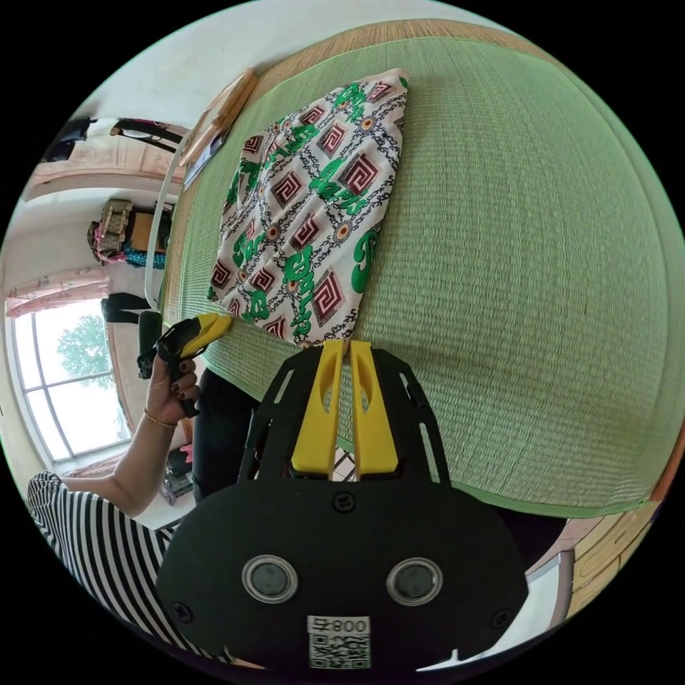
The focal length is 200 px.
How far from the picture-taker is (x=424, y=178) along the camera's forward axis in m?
0.111

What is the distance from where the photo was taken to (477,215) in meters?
0.096

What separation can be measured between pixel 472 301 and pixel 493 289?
0.052 feet

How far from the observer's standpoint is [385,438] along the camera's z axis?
0.068m

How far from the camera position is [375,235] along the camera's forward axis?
130 millimetres

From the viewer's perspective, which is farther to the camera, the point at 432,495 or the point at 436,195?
the point at 436,195

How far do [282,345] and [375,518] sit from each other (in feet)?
0.544

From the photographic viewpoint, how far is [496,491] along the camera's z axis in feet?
0.307

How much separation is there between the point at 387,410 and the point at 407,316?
0.236 feet

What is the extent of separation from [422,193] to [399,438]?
0.154m

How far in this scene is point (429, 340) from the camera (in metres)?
0.121

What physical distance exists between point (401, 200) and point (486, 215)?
0.202ft

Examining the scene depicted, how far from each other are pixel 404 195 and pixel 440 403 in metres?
0.149

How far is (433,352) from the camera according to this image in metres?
0.120

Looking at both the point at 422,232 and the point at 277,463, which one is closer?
the point at 277,463

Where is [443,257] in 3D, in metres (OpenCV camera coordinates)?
(0.063, -0.057, 0.112)

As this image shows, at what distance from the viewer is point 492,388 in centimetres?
10.1

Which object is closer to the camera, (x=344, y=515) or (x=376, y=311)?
(x=344, y=515)

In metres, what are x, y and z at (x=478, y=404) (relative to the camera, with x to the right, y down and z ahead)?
(0.082, 0.035, 0.105)

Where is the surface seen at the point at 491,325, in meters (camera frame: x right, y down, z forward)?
(0.086, -0.014, 0.099)

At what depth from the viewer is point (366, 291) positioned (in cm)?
14.1
